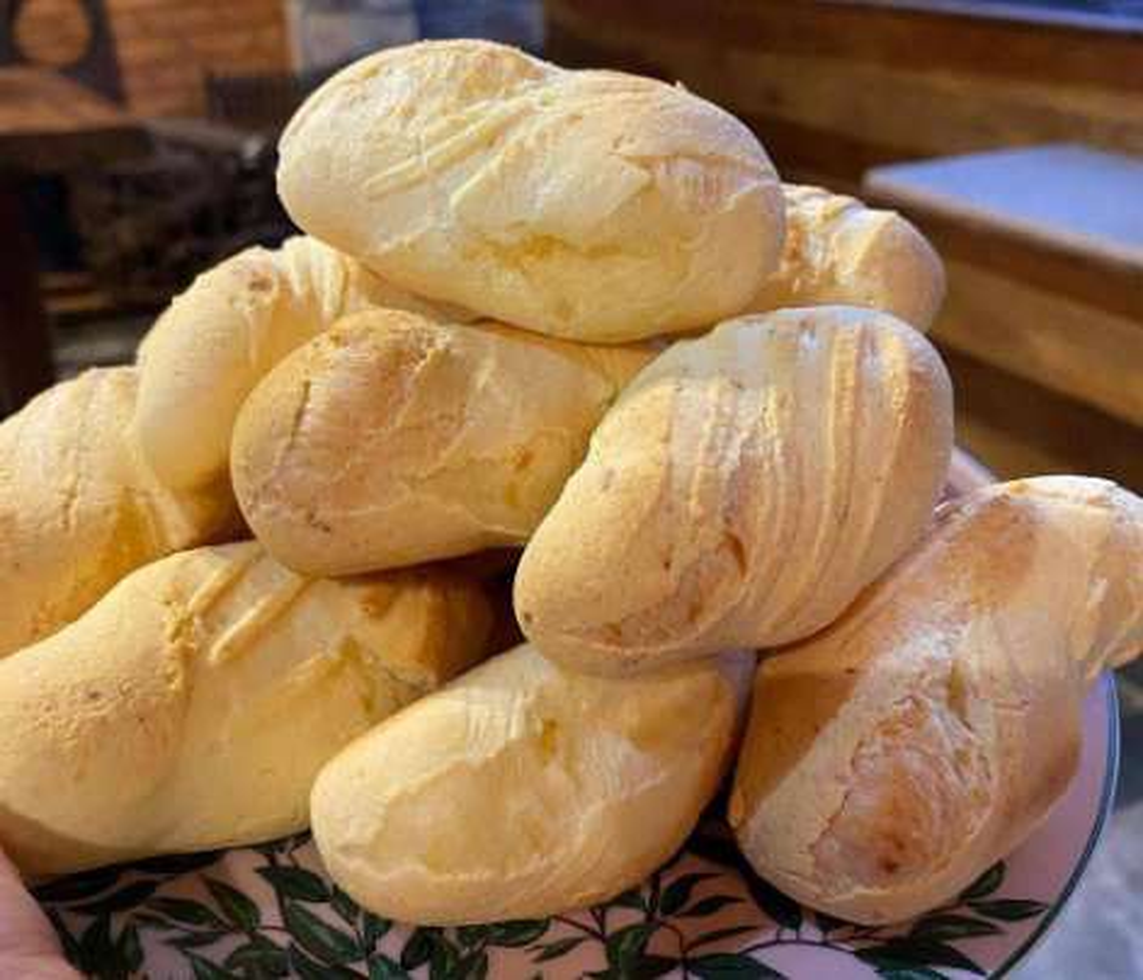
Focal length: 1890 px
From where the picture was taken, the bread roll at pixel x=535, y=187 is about 42 centimeters away.
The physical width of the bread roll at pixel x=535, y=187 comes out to 6 centimeters.
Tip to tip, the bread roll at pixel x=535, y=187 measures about 12 centimeters.
